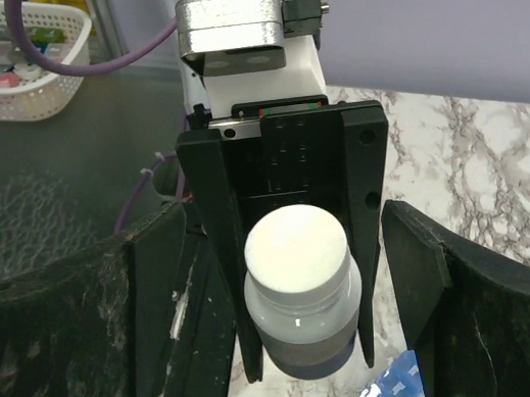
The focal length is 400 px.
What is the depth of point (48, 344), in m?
0.066
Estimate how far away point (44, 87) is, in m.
0.596
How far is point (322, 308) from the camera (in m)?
0.151
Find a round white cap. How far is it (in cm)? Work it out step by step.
Pixel: (296, 253)
Opposite edges: (246, 263), (347, 246)
Span in the image = √((347 − 246)² + (263 − 246)²) = 102 px
Physical span ≈ 3.8 cm
Distance = focal length × physical span ÷ span in the image = 400 × 3.8 ÷ 102 = 14.9 cm
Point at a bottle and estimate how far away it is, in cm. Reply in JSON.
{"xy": [303, 279], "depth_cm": 14.1}
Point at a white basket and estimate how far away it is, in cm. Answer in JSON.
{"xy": [36, 100], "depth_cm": 60.7}
